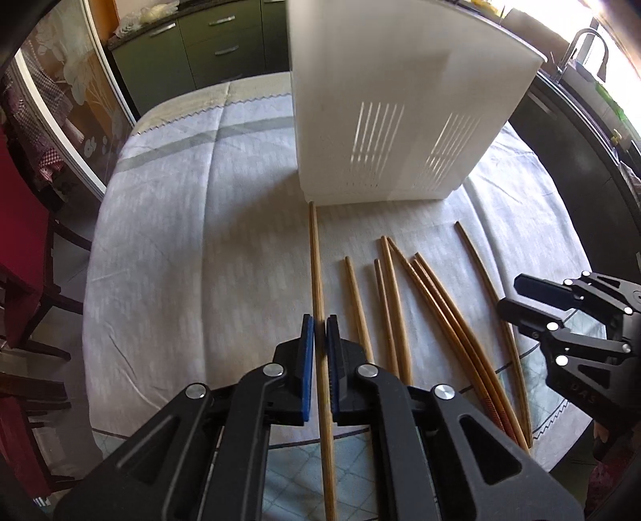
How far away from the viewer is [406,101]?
0.099 metres

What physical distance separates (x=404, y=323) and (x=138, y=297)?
0.201m

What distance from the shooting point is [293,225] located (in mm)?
183

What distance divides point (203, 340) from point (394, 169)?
0.174 m

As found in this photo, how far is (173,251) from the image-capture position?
0.173 m

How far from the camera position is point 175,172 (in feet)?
0.670

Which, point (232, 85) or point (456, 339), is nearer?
point (456, 339)

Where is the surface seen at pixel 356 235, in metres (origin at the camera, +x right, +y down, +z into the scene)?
(0.028, -0.020, 0.181)

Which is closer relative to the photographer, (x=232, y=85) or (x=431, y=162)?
(x=431, y=162)

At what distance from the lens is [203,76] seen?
3.511 feet

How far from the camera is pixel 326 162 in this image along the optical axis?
14.2cm

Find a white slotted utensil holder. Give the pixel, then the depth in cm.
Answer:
(396, 112), 10.6 cm

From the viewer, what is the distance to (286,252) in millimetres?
175

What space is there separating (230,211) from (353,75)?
14.0 centimetres

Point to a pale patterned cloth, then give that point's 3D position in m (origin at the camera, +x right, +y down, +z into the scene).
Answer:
[192, 225], at (-0.103, -0.031, 0.182)

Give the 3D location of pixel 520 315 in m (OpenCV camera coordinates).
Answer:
(0.142, 0.037, 0.127)

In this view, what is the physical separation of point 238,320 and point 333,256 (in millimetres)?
80

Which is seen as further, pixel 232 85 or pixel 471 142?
pixel 232 85

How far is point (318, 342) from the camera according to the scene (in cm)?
12.0
